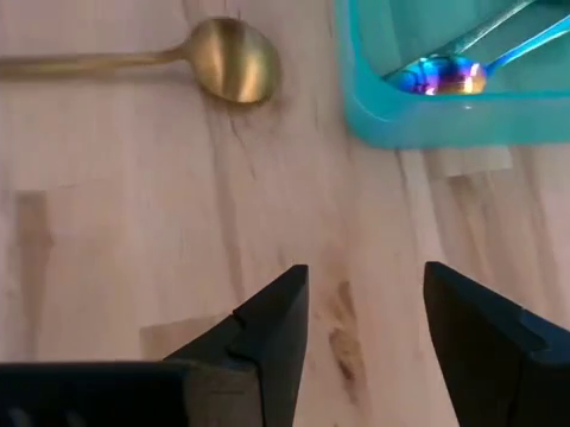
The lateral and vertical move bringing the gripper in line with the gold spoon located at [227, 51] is 6 cm to the left and 6 cm up.
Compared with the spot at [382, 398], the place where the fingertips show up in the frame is higher.
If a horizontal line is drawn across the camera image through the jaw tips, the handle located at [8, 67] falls above it.
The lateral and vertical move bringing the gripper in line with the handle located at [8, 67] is 15 cm to the left and 6 cm up.
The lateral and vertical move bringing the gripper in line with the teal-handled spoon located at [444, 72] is 4 cm to the right and 5 cm up.
